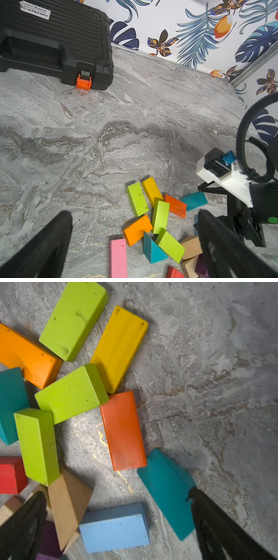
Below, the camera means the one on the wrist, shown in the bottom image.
Question: how much further forward from the fingertips to the light blue block seen at 114,527
Answer in centimeters. Digits only.
Answer: 2.8

Question: hand lined up w/ the teal block seen at 168,492 to within 3 centimetres?
Answer: no

Question: Give the vertical distance between the gripper's pointing direction and the light blue block seen at 114,527 in the hand-mounted camera view. Answer in centimeters.
Answer: 7.3 down

Question: The teal block seen at 168,492 — how far ahead of the fingertips along the approach axis (centimeters)? Digits only.
Answer: 2.8

